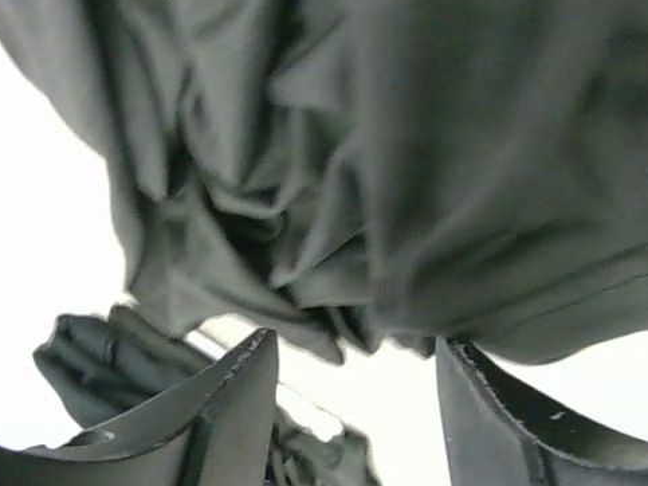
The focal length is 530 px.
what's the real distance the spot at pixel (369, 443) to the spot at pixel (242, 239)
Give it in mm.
163 millimeters
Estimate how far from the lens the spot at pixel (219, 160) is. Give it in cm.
17.6 centimeters
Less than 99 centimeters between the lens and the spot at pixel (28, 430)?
yes
